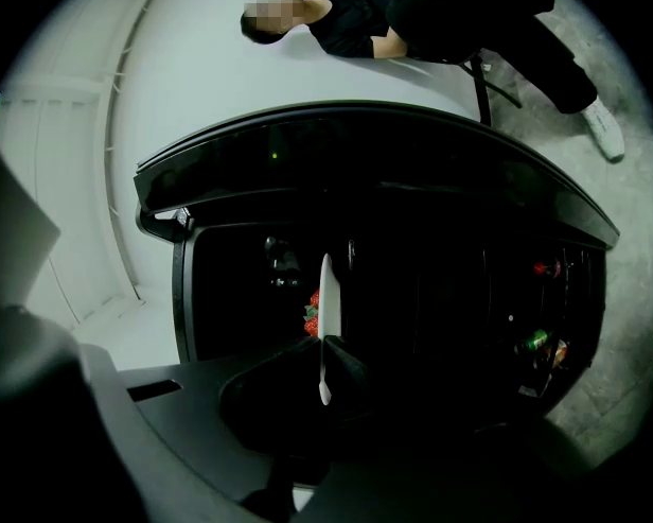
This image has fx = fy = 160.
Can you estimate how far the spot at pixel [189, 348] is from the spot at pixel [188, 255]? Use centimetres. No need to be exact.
about 10 centimetres

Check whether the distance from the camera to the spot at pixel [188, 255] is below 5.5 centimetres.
no

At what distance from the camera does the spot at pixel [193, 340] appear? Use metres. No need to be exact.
about 0.13 metres

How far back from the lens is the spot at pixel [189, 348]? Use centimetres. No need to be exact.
about 12 centimetres

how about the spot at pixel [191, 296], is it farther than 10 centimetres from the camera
yes

